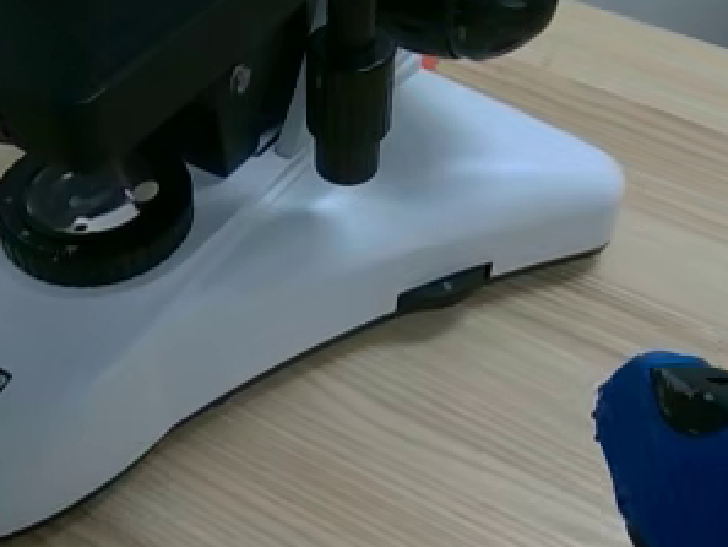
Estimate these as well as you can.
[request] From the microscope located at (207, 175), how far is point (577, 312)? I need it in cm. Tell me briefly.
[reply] Estimated: 17 centimetres.
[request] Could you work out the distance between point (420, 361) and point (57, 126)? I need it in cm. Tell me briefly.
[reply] approx 22 centimetres
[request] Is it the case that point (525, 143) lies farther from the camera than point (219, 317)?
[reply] Yes.
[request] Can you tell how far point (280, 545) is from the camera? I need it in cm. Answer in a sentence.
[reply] It's about 32 centimetres away.
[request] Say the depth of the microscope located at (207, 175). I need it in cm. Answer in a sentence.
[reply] The camera is 34 centimetres from the microscope located at (207, 175).
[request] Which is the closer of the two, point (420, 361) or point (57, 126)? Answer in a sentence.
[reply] Point (57, 126) is closer to the camera.
